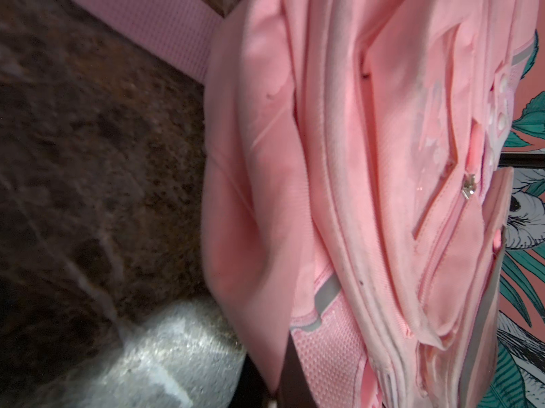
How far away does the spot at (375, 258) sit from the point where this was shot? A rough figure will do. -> Approx. 0.10 m.
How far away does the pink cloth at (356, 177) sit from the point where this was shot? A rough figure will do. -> Approx. 0.08 m.
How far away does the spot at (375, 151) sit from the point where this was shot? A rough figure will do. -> Approx. 0.08 m.
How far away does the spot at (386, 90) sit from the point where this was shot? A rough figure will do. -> Approx. 0.08 m.
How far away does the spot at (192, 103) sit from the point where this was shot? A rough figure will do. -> Approx. 0.08 m.
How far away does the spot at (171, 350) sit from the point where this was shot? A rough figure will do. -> Approx. 0.10 m.
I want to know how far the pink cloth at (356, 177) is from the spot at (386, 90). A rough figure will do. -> Approx. 0.03 m.
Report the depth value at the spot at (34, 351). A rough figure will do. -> Approx. 0.07 m.
